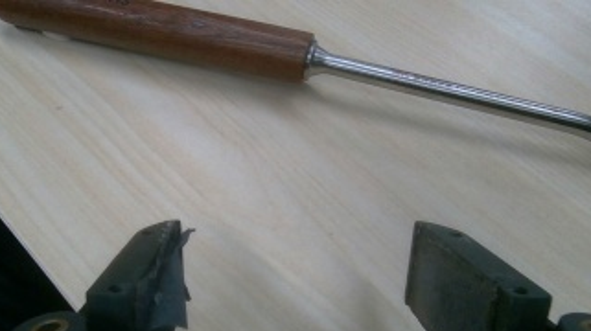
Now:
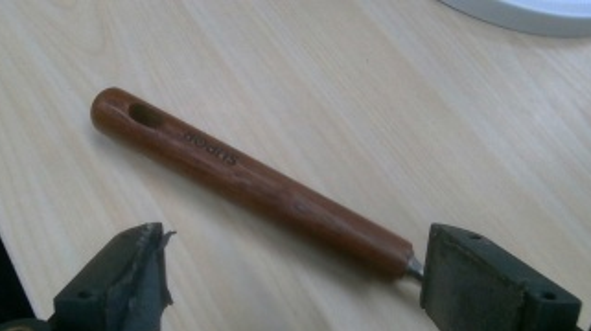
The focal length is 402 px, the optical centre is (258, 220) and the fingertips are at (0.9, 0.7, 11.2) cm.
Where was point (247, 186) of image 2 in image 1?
[145, 19]
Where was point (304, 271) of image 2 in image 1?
[230, 103]
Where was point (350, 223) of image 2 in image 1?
[245, 26]
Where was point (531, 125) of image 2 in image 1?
out of view
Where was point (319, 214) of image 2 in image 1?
[216, 25]
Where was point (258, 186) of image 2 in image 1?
[154, 16]
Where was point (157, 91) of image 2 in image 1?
out of view
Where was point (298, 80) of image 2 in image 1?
out of view
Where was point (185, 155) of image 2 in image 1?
[79, 8]
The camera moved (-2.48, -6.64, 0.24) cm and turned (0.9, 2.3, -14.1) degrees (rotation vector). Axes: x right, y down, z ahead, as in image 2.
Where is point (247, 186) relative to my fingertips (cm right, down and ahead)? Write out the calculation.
Match in image 1: (145, 19)
Lens distortion: small
With the camera's turn undone = (145, 19) rotated by (-0.9, -2.3, 14.1) degrees = (181, 2)
Disparity in y = 2 - 186 = -184 px
Pixels from centre = 2 - 220 = -218 px
Depth = (focal length * move down - pixels from centre * move ahead) / disparity = (402 * (-6.64) - (-218) * 0.24) / (-184) = (-2669.28 - (-52.32)) / (-184) = -2616.96 / (-184) = 14.2 cm
Right of the camera = (x - centre x) * depth / focal length = (247 - 258) * 14.2 / 402 = -0.4 cm
Down from the camera = (y - centre y) * depth / focal length = (186 - 220) * 14.2 / 402 = -1.2 cm
From the fingertips = (right, down, depth) - fingertips = (-0.4, -1.2, 14.2) - (0.9, 0.7, 11.2) = (-1.3, -1.9, 3.0) cm
If I closed now, would that point be between the fingertips? no
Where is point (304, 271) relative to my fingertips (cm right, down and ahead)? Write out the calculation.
Match in image 1: (230, 103)
Lens distortion: small
With the camera's turn undone = (230, 103) rotated by (-0.9, -2.3, 14.1) degrees = (243, 104)
Disparity in y = 104 - 271 = -167 px
Pixels from centre = 104 - 220 = -116 px
Depth = (focal length * move down - pixels from centre * move ahead) / disparity = (402 * (-6.64) - (-116) * 0.24) / (-167) = (-2669.28 - (-27.84)) / (-167) = -2641.44 / (-167) = 15.8 cm
Right of the camera = (x - centre x) * depth / focal length = (304 - 258) * 15.8 / 402 = 1.8 cm
Down from the camera = (y - centre y) * depth / focal length = (271 - 220) * 15.8 / 402 = 2.0 cm
From the fingertips = (right, down, depth) - fingertips = (1.8, 2.0, 15.8) - (0.9, 0.7, 11.2) = (0.9, 1.3, 4.6) cm
If I closed now, would that point be between the fingertips? no
